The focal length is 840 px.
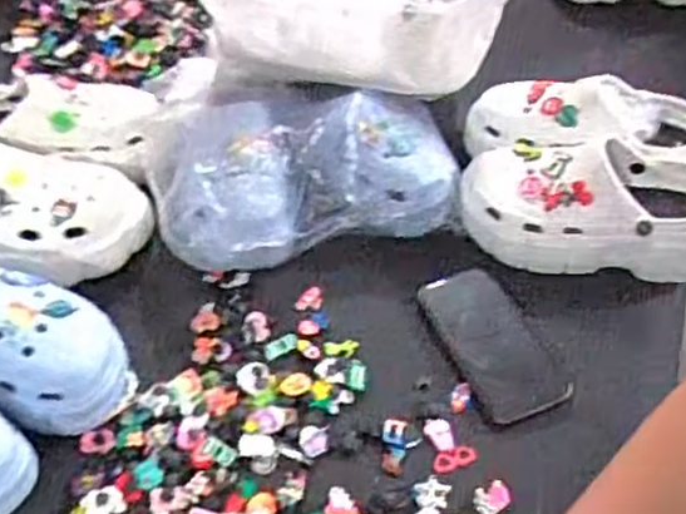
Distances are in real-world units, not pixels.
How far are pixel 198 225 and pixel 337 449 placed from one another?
23.8 centimetres

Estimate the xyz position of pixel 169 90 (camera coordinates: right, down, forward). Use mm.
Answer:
(-175, -168, 852)

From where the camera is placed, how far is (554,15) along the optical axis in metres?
1.111

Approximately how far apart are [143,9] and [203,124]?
1.315ft

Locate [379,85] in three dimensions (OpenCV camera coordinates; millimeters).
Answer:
(37, -173, 842)

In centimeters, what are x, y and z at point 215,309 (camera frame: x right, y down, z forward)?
(-12.1, 4.9, 79.4)

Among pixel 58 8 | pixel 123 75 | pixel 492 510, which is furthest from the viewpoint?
pixel 58 8

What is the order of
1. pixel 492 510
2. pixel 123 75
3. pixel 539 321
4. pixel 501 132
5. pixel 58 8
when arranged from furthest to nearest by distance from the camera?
pixel 58 8 → pixel 123 75 → pixel 501 132 → pixel 539 321 → pixel 492 510

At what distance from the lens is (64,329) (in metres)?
0.693

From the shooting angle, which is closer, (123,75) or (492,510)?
(492,510)

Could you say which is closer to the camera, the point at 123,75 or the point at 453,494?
the point at 453,494

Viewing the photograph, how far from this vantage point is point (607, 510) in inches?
17.67

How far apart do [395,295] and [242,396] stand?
0.175m

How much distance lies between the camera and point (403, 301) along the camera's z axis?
0.795 meters

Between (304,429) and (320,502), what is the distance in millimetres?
67

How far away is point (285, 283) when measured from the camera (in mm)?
806

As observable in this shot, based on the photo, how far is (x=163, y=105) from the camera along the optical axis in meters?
0.844

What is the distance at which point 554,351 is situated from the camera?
753 mm

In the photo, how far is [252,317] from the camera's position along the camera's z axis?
0.783 meters

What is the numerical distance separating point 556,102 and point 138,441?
1.703 ft

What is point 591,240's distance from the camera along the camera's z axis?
77.8 cm

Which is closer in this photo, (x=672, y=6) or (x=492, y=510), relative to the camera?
(x=492, y=510)

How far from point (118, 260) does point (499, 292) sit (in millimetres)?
368
